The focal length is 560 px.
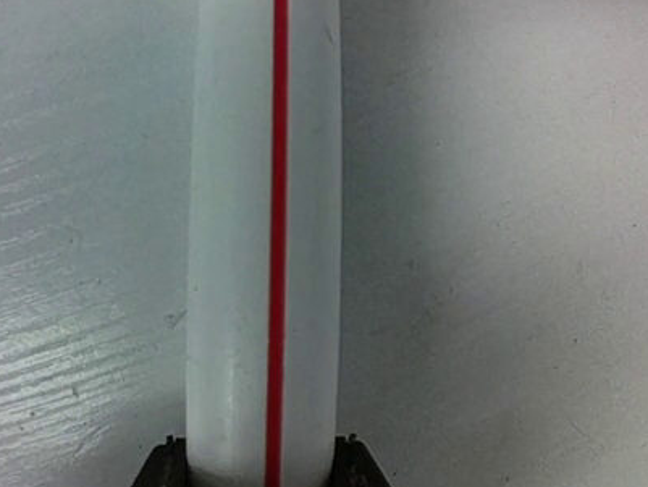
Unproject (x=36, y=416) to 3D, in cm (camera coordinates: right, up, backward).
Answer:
(-5.4, -3.5, -9.4)

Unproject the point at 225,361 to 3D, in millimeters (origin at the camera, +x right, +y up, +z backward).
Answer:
(-17, -21, -94)

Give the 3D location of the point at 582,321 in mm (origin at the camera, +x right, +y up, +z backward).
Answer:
(62, -19, -124)

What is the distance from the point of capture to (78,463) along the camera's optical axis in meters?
0.096

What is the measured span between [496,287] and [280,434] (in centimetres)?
5.6

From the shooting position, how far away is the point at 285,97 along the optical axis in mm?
97

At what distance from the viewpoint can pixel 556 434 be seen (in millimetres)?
122

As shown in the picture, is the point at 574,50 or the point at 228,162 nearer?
the point at 228,162

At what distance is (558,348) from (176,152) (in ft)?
0.312

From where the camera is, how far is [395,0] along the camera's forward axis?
0.374 ft

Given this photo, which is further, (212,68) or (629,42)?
(629,42)

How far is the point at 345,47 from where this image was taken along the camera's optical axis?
11.0 centimetres

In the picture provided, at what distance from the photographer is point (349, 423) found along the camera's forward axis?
0.108 m

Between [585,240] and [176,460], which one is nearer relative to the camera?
[176,460]

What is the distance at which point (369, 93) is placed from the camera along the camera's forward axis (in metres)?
0.111

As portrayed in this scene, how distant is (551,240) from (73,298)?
103 millimetres

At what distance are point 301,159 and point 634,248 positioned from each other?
0.092 meters

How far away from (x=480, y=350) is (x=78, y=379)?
82 mm

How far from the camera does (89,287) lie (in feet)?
0.320

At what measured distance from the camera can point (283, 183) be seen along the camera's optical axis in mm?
96

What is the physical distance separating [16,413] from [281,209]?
0.065 m
